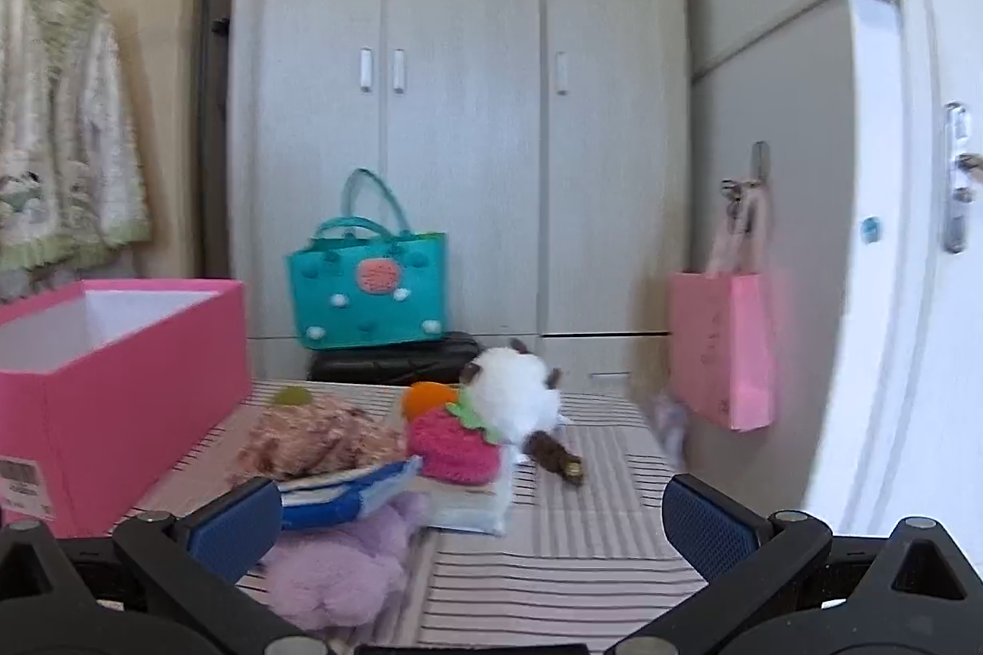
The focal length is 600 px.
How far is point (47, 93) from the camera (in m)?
0.886
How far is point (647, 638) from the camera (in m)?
0.061
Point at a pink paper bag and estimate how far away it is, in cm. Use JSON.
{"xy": [723, 358], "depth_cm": 92.0}
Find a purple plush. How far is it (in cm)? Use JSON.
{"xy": [325, 577], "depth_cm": 23.1}
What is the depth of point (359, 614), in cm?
22.5
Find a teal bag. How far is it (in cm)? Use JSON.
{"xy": [378, 287], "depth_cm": 106.2}
